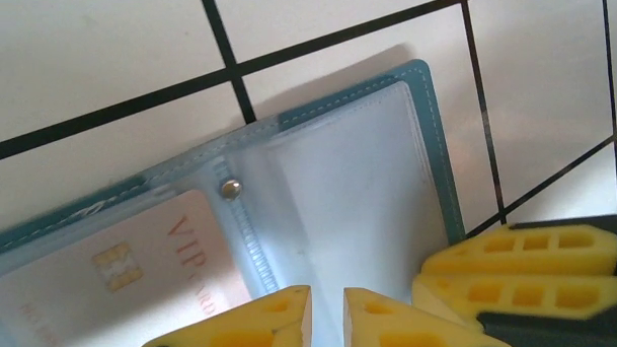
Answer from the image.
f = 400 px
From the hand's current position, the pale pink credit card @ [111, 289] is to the left.
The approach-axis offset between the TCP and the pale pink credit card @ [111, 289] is 1.1 cm.
